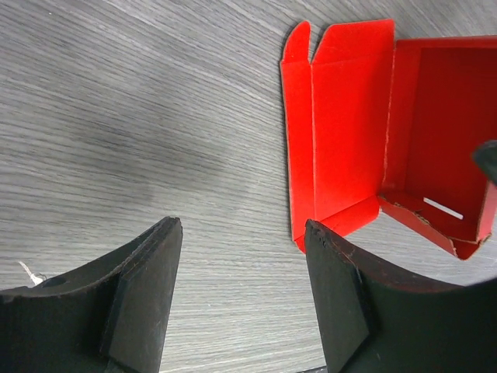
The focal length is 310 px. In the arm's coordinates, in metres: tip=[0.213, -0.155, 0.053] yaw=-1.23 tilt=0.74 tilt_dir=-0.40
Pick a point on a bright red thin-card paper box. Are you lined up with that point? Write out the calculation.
Bright red thin-card paper box: at (389, 116)
Going straight down, the gripper lands at: (206, 198)
Gap right in the picture ≈ 0.157 m
Gap up in the picture ≈ 0.039 m
Picture right, in the arm's axes = (cos(yaw), sin(yaw)) = (cos(-1.23), sin(-1.23)) = (0.334, -0.942)
Picture up, in the arm's axes = (-sin(yaw), cos(yaw)) = (0.942, 0.334)
Move = gap right × picture right + gap up × picture up = 0.157 × (0.334, -0.942) + 0.039 × (0.942, 0.334) = (0.089, -0.135) m
New position = tip + move = (0.213, -0.155) + (0.089, -0.135) = (0.302, -0.290) m
Distance to move = √(0.089² + (-0.135)²) = 0.162 m
Lined up (within 0.02 m)? 0.162 ≥ 0.02, so no
